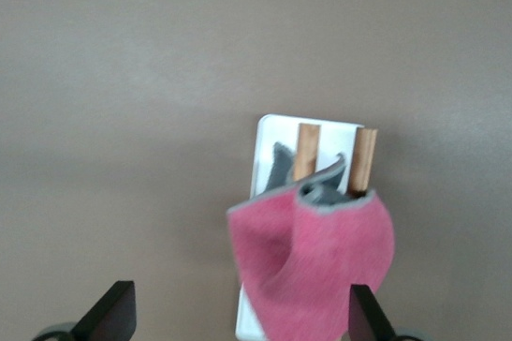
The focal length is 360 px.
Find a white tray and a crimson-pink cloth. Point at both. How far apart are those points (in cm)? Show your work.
White tray: at (276, 127), depth: about 35.2 cm
Crimson-pink cloth: at (301, 251), depth: about 21.2 cm
Difference across the image: about 8.8 cm
Depth difference = 35.2 - 21.2 = 14.0 cm
Straight-line distance = sqrt(difference across the image^2 + depth difference^2) = sqrt(8.8^2 + 14.0^2) = 16.5 cm
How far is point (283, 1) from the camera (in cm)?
33.9
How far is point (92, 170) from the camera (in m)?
0.364
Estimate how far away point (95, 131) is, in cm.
35.8
